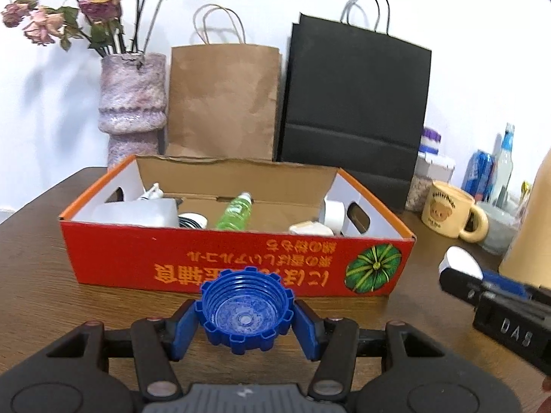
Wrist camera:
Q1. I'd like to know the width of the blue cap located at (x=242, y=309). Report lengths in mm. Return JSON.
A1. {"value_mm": 49}

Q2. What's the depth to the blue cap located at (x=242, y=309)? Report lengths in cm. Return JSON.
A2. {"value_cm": 15.4}

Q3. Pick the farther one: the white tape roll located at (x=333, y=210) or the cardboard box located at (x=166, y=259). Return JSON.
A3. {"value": "white tape roll"}

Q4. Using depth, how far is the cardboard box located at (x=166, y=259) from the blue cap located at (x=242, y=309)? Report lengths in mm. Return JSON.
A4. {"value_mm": 102}

